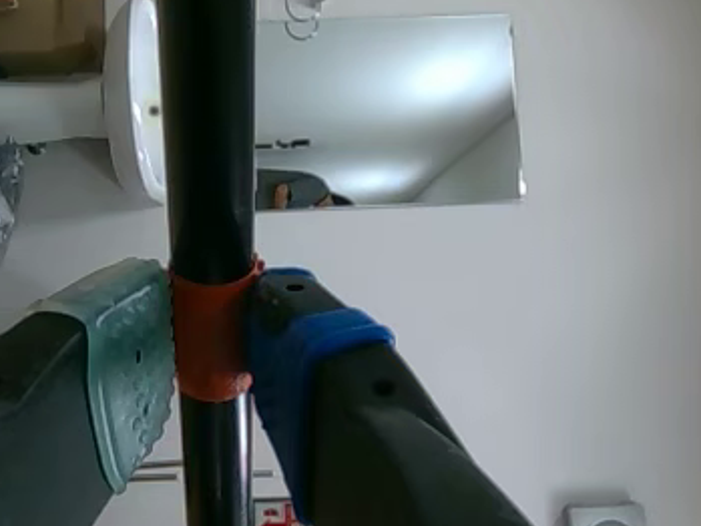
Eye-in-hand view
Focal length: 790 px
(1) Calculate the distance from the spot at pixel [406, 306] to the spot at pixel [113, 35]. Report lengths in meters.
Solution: About 1.14 m.
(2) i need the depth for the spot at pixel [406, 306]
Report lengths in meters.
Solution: About 2.41 m.
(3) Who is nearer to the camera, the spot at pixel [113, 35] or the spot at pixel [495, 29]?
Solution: The spot at pixel [113, 35].
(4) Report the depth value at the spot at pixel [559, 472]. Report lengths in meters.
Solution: About 2.38 m.
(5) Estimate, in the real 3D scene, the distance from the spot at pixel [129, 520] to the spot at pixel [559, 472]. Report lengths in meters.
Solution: About 1.27 m.
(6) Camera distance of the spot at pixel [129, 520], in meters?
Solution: About 2.21 m.
